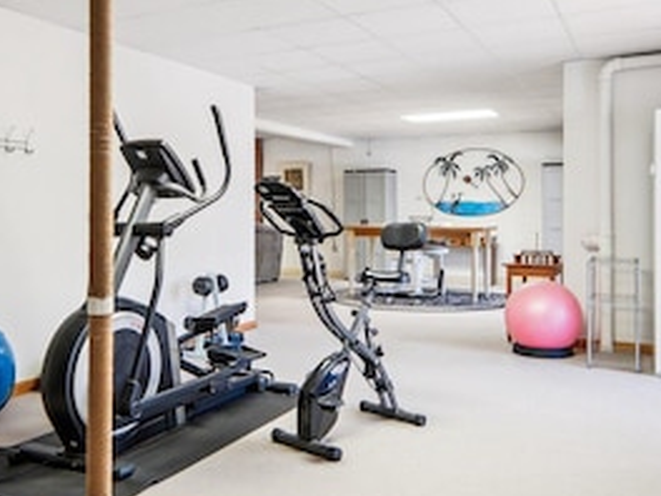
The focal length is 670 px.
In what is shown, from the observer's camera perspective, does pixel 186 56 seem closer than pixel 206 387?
No

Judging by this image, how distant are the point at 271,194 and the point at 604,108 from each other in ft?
11.6

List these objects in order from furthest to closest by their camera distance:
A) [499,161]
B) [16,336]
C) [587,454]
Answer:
[499,161] → [16,336] → [587,454]

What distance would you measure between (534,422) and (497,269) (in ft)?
24.4

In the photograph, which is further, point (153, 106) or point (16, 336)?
point (153, 106)

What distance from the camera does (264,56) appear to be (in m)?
5.46

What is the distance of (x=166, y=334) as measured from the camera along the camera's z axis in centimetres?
362

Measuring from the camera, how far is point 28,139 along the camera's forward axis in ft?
13.9

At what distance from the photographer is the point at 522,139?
36.6ft

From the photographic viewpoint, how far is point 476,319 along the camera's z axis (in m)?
7.51

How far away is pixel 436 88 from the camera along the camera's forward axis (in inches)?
281

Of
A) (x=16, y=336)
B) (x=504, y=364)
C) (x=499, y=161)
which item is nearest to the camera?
(x=16, y=336)

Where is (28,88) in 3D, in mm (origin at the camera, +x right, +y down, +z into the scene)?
(-1973, -1042, 4263)

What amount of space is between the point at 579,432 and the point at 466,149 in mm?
8294

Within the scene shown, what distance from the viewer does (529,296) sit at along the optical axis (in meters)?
5.52

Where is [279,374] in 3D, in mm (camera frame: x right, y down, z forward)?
(-390, 922, 4974)

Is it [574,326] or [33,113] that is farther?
[574,326]

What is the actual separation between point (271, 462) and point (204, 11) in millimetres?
2795

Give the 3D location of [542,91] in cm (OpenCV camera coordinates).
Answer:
(227, -171, 734)

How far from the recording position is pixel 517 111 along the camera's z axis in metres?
8.91

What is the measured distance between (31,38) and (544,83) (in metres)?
4.90

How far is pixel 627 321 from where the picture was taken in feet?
19.0

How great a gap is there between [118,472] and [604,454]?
229 centimetres
